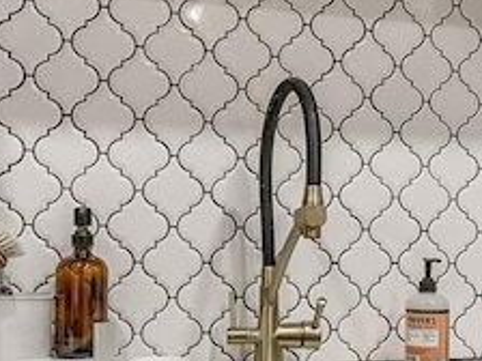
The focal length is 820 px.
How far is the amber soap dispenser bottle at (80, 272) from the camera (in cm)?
120.8
